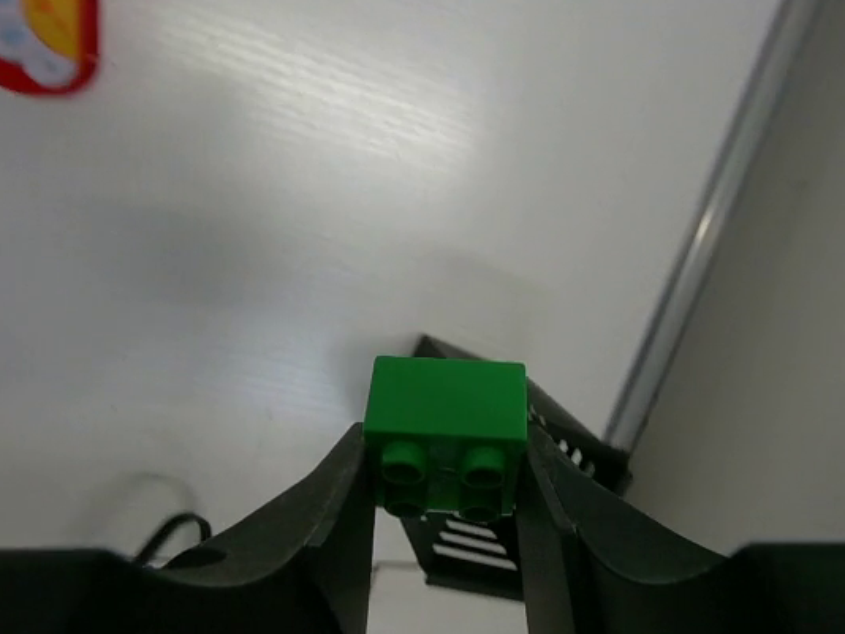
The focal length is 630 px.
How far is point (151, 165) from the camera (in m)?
0.268
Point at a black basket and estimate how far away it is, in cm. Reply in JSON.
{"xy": [469, 557], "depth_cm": 29.3}
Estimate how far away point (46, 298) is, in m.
0.271
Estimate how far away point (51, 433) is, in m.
0.292
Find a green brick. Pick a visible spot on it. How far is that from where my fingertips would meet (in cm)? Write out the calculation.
Where the fingertips would meet: at (446, 430), depth ≈ 14.9 cm
Green brick: at (443, 430), depth ≈ 12.2 cm
Forward = object depth - fingertip depth = 12.2 - 14.9 = -2.7 cm
Right of the fingertips ≈ 0.0 cm
Down from the fingertips ≈ -0.4 cm
Distance = √(forward² + right² + down²) = √((-2.7)² + 0.0² + (-0.4)²) = 2.7 cm
